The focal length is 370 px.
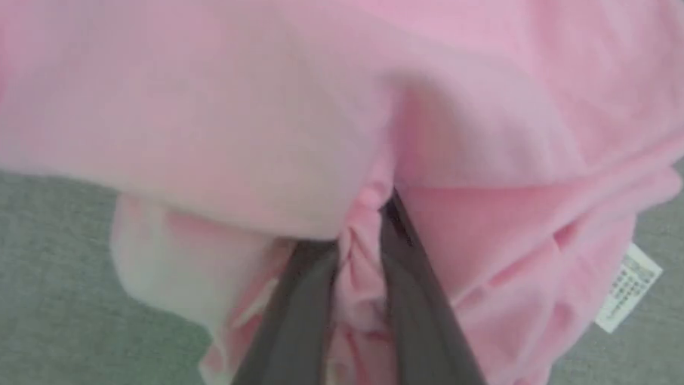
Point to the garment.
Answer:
(202, 99)

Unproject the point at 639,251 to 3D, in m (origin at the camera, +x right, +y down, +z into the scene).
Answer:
(0.100, 0.020, 0.122)

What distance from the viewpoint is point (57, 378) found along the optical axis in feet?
0.389

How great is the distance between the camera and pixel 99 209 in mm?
120

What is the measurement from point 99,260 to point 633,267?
17.5 centimetres

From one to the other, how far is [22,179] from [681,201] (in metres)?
0.223

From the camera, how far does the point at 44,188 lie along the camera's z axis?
12.0cm

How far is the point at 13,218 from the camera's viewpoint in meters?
0.120

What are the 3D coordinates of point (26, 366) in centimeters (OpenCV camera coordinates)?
(-10.2, 5.6, 11.9)

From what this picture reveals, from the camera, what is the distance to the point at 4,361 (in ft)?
0.390

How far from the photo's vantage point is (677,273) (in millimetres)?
122

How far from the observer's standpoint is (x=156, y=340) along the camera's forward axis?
118mm

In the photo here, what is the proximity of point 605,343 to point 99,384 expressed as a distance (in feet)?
0.536

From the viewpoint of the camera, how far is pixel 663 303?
0.122 metres
